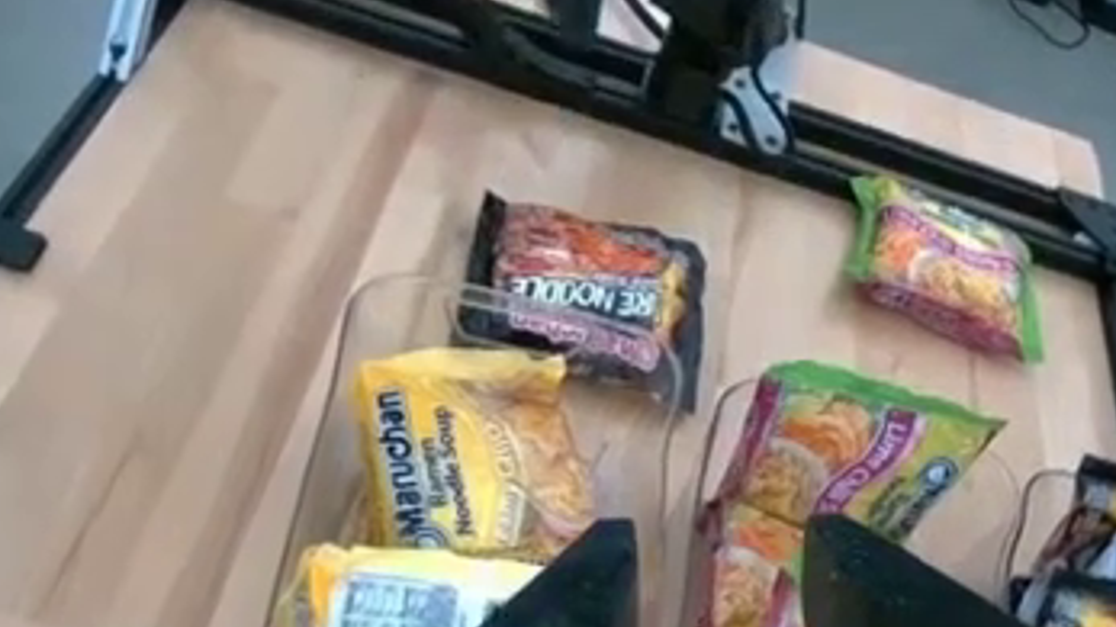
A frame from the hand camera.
If you measured from the camera, would the loose dark packet seen at (586, 287) or the loose green-yellow packet seen at (950, 265) be closer? The loose dark packet.
Along its longest axis, how long is the loose green-yellow packet seen at (950, 265), in cm? About 14.7 centimeters.
